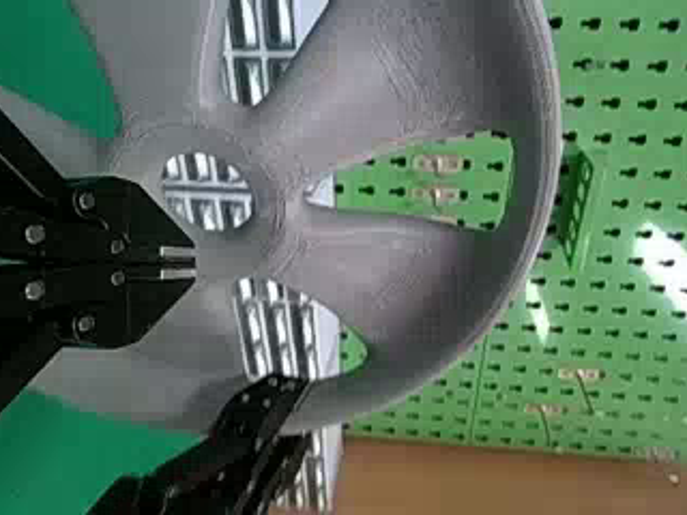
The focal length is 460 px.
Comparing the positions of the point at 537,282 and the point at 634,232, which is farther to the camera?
the point at 537,282

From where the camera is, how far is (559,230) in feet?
2.37

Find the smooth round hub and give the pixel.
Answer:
(271, 209)

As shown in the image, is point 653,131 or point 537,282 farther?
point 537,282

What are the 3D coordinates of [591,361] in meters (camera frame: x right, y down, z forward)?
(0.465, 0.195, 0.830)

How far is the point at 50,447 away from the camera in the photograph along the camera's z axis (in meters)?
0.51

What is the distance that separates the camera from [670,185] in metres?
0.66

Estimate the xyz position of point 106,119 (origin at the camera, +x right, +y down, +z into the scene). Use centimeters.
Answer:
(-27.2, -16.0, 55.4)

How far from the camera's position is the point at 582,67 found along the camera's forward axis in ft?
2.02

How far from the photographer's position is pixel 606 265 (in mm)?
737

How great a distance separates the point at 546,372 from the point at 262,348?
1.758 ft

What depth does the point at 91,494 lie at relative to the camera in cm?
56.7

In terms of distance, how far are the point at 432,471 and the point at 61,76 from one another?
2.987 feet

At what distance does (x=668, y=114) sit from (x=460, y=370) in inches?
21.83

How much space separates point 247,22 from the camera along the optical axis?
0.52 meters

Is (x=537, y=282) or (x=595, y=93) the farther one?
(x=537, y=282)

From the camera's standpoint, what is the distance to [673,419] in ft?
2.82

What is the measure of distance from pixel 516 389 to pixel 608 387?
174mm
